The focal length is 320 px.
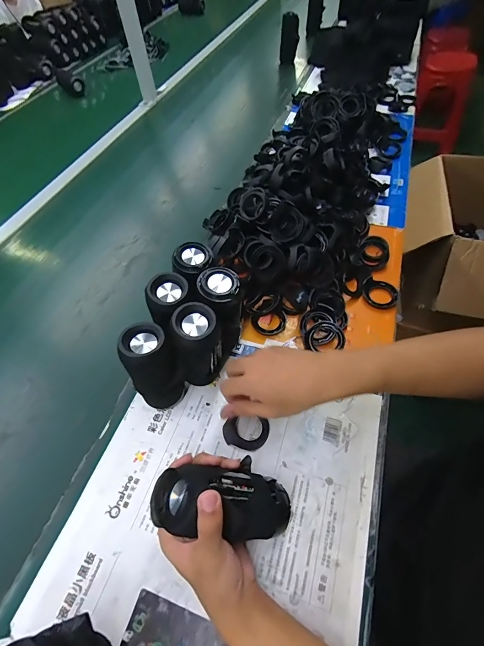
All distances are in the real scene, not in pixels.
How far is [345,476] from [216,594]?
0.709ft

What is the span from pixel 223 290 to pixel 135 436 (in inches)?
10.06

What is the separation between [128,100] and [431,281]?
1604mm

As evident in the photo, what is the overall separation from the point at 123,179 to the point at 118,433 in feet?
3.972

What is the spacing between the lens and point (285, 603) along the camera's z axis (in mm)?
364

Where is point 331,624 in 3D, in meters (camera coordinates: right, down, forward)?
(0.097, 0.326, 0.350)

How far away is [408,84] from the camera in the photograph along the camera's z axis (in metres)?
1.163

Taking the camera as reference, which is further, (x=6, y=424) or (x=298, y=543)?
(x=6, y=424)

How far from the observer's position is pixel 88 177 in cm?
133.9

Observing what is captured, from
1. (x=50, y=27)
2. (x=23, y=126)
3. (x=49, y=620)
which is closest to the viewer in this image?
(x=49, y=620)

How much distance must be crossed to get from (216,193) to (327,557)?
843 millimetres

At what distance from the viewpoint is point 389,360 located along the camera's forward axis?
0.388 metres

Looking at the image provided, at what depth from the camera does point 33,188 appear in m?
1.271

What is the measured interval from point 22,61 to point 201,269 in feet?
5.680

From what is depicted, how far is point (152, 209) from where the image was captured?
57.63 inches

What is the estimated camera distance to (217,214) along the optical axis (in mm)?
736

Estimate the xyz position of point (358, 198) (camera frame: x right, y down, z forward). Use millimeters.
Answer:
(268, -284, 742)

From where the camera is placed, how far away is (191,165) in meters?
1.357

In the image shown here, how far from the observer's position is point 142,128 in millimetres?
1297

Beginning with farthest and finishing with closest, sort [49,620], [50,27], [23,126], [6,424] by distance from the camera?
[50,27], [23,126], [6,424], [49,620]

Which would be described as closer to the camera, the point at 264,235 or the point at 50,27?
the point at 264,235

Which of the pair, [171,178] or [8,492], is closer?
[8,492]

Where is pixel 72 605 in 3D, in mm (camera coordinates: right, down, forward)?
(-196, 326, 375)
